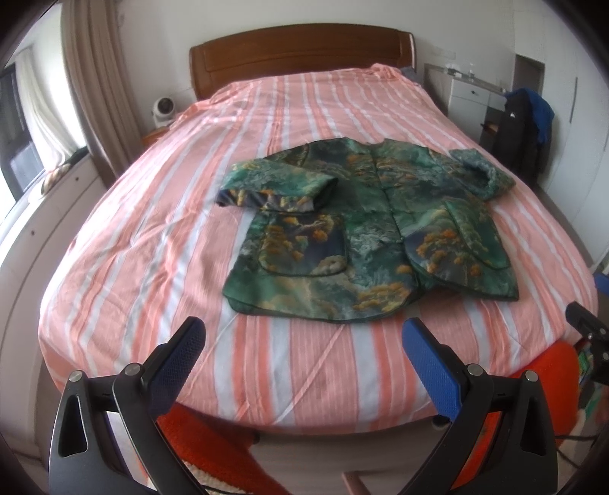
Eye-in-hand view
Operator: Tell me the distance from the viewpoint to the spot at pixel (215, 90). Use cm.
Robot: 144.8
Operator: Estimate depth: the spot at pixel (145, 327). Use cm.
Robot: 29.2
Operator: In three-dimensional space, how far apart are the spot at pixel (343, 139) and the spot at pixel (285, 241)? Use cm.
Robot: 44.8
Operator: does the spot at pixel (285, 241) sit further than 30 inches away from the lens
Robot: No
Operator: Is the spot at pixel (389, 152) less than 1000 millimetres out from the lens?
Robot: Yes
